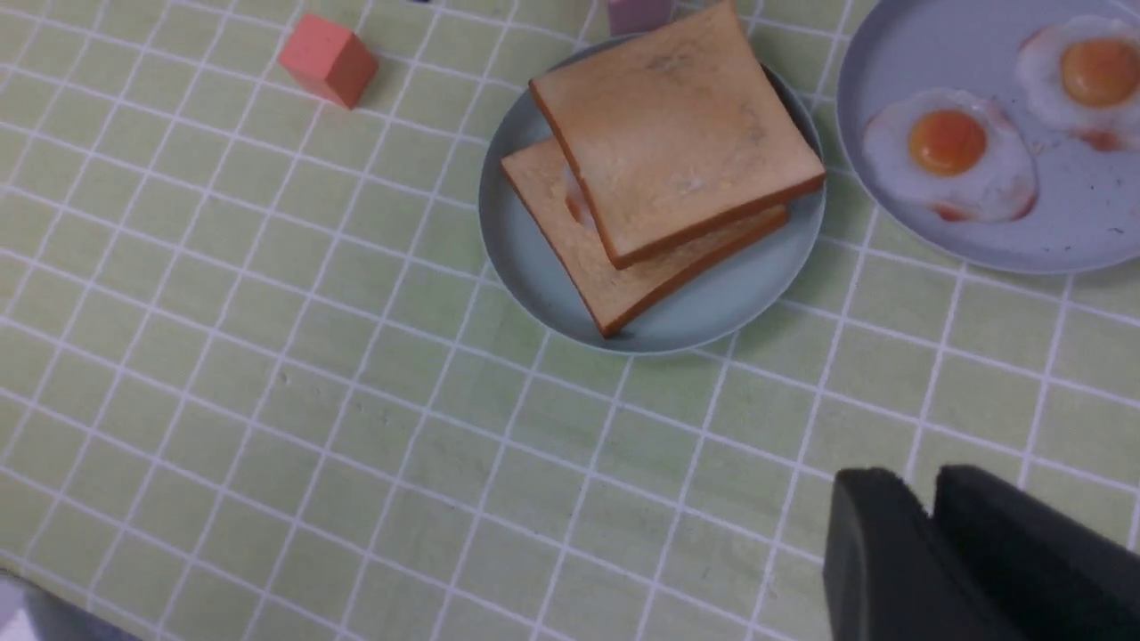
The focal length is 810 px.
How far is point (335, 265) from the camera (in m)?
0.477
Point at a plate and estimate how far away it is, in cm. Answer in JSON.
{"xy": [928, 43], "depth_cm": 44.2}
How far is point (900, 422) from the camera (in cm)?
39.4
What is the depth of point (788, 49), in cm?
46.0
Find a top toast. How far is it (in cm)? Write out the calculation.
Pixel: (682, 143)
Opposite edges: (575, 175), (775, 92)
Apparent span = √((775 − 575)² + (175 − 92)²) = 217 px
Physical span ≈ 10.9 cm
Depth = focal length × physical span ÷ apparent span = 810 × 10.9 ÷ 217 = 40.7 cm
